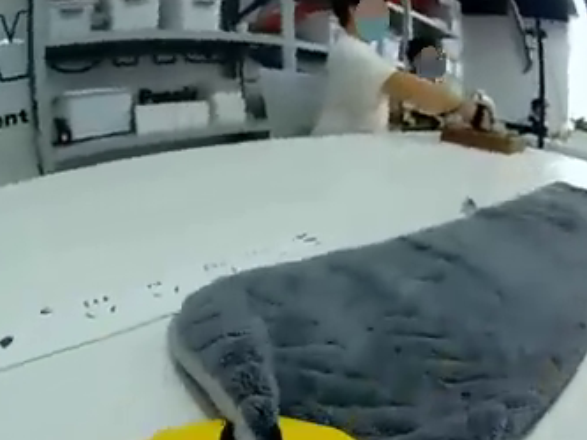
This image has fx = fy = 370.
The spot at pixel 157,219 closer than 60 centimeters to the lens?
Yes
The spot at pixel 240,247 vs the spot at pixel 14,386, which is nearer the lens? Reply in plain English.
Of the spot at pixel 240,247 and the spot at pixel 14,386, the lower depth value goes to the spot at pixel 14,386.
What depth would a depth sensor at the camera report for the spot at pixel 166,213? Roughly is fine. Reply in plain English.
The spot at pixel 166,213 appears at a camera distance of 37 centimeters.
What's farther from the viewpoint: the spot at pixel 101,403 or the spot at pixel 395,375? Reply in plain English.
Of the pair the spot at pixel 101,403 and the spot at pixel 395,375, the one farther out is the spot at pixel 395,375.
How far is the spot at pixel 166,213 from the spot at pixel 14,386? Roughly is fine. Reply in plain English.
The actual distance between the spot at pixel 166,213 and the spot at pixel 14,386 is close to 27 centimeters.
